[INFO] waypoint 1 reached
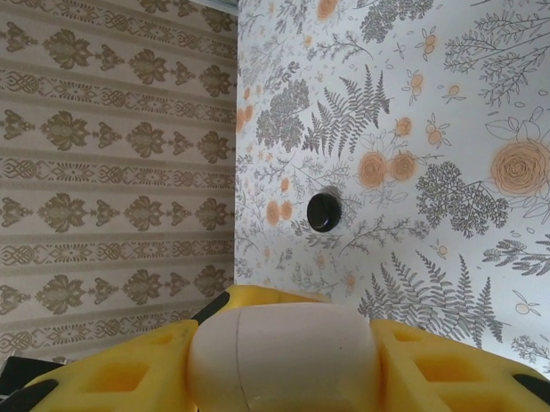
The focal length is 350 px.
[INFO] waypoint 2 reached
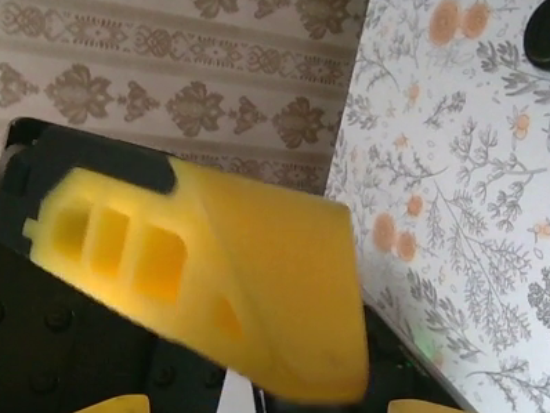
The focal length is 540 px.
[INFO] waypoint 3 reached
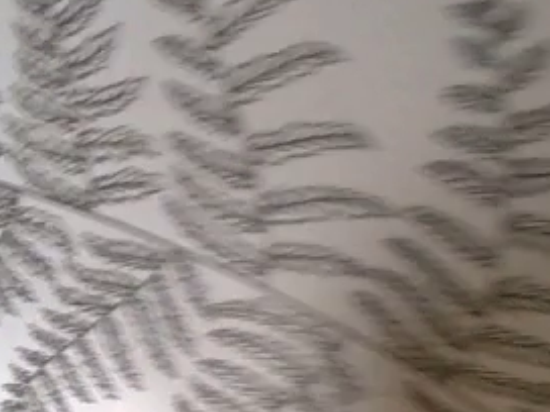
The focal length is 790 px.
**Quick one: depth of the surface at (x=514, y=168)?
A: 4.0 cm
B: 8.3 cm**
B

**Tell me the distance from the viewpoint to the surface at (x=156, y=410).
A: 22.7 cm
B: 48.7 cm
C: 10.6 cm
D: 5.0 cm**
C

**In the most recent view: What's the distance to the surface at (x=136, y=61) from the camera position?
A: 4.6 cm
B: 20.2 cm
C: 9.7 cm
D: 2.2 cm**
C

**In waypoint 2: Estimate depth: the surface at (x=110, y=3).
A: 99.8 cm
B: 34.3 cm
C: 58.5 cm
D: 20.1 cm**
C

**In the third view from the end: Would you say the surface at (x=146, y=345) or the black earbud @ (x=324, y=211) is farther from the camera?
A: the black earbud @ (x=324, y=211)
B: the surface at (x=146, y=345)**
A

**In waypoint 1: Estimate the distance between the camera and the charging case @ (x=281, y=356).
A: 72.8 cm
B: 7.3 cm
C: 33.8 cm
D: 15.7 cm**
B

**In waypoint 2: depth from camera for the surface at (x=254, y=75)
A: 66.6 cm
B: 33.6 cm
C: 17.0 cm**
A

